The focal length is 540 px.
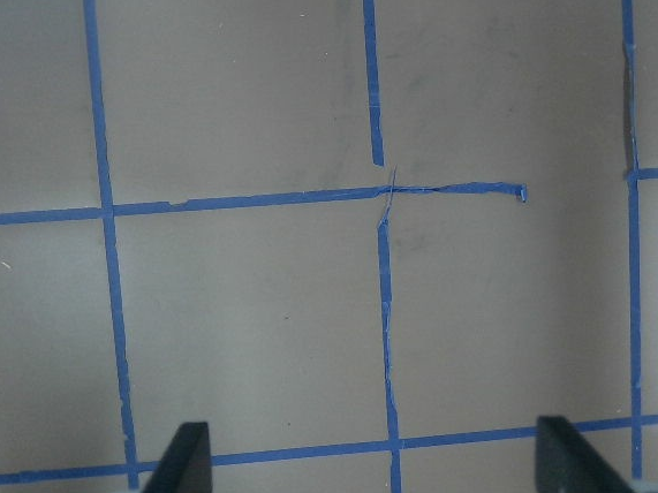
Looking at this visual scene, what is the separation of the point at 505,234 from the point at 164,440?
372 mm

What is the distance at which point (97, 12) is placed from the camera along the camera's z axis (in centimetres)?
45.7

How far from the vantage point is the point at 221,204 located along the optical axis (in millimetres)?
481

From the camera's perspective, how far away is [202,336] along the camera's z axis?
0.493m

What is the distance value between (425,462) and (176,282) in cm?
29.2

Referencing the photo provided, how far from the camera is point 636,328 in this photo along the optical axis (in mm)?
516

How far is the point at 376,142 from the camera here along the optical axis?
1.585 feet

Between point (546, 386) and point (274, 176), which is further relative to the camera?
point (546, 386)

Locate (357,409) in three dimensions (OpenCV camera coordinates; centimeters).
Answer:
(2.7, 15.4, 50.9)

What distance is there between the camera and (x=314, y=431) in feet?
1.670

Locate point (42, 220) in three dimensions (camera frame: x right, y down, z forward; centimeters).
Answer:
(-25.4, -2.3, 47.3)

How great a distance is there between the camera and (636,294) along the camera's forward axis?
0.513 m

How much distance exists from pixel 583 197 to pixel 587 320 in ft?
0.387

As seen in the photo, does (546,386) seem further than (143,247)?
Yes

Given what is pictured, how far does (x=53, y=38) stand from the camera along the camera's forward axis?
18.00 inches

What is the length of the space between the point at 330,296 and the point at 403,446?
16.3 centimetres

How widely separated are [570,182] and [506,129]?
0.079 m

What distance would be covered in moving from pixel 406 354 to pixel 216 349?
0.582 feet

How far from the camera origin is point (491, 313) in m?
0.506

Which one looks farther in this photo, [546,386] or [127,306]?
[546,386]

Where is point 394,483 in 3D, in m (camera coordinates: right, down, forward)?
(0.063, 0.229, 0.519)
